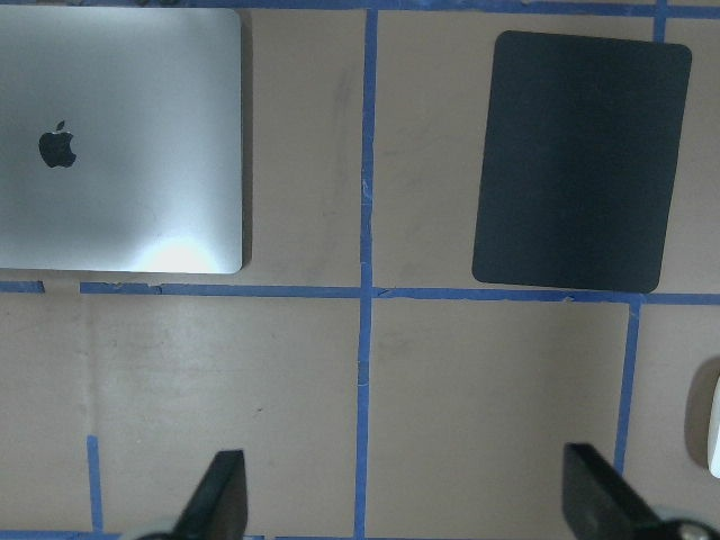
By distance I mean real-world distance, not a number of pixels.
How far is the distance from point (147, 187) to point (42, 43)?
0.458 ft

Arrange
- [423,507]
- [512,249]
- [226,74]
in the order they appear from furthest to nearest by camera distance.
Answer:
[423,507] > [512,249] > [226,74]

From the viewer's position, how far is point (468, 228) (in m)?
0.451

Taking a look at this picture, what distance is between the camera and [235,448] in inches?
18.87

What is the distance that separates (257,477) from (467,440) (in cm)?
19.7

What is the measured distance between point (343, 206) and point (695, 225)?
12.00 inches

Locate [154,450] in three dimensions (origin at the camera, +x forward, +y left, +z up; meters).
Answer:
(0.480, 0.190, -0.166)

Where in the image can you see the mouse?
[713,433]

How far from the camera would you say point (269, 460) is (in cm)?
48.1

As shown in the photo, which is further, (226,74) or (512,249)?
(512,249)

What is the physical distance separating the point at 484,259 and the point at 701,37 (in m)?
0.254

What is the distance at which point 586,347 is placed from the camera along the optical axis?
1.531 ft

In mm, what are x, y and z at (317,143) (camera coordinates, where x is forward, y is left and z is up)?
(440, 37, 107)

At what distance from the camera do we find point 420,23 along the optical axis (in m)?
0.427

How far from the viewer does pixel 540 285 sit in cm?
45.8

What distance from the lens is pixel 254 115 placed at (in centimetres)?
43.6

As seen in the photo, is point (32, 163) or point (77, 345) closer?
point (32, 163)

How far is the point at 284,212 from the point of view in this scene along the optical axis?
44.8 cm
